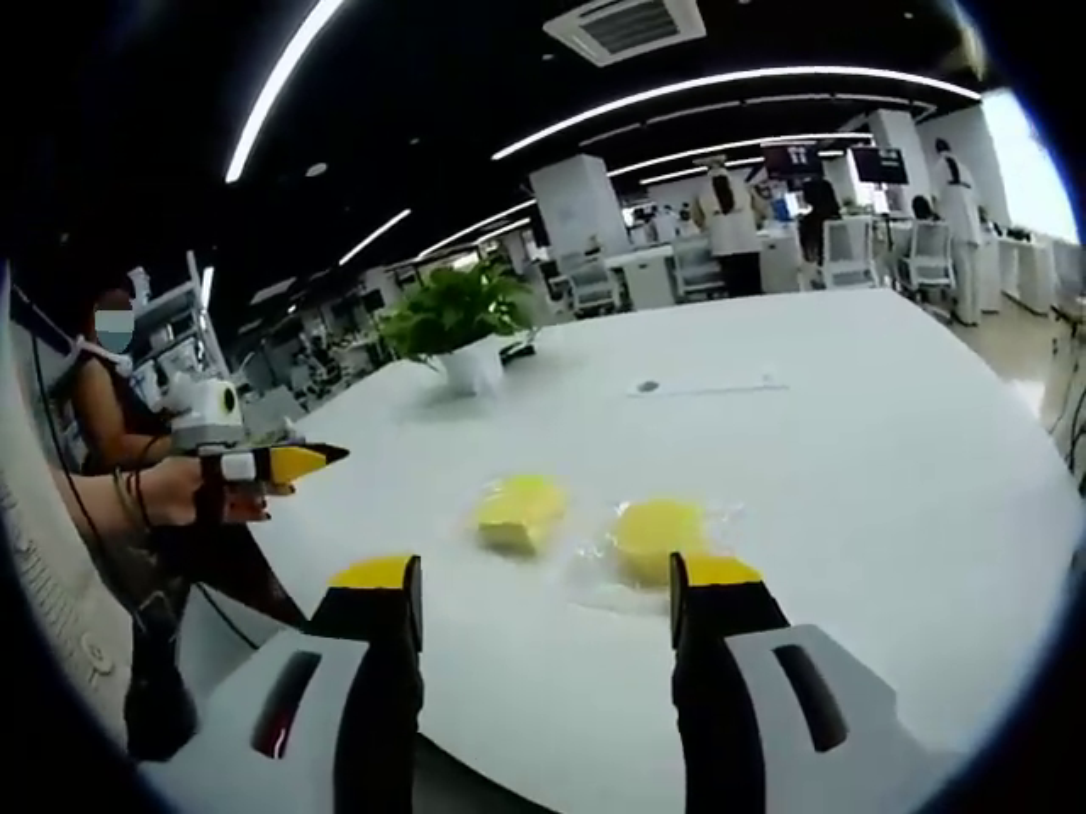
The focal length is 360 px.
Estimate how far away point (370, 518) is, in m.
0.511
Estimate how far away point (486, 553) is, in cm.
37.5
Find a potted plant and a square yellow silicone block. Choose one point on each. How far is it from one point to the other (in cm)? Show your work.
Potted plant: pixel (447, 321), depth ≈ 75.0 cm
Square yellow silicone block: pixel (518, 516), depth ≈ 35.7 cm
Difference across the image ≈ 34.8 cm
Depth difference = 75.0 - 35.7 = 39.3 cm
Total distance = sqrt(difference across the image^2 + depth difference^2) = sqrt(34.8^2 + 39.3^2) = 52.5 cm
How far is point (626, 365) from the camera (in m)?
0.758
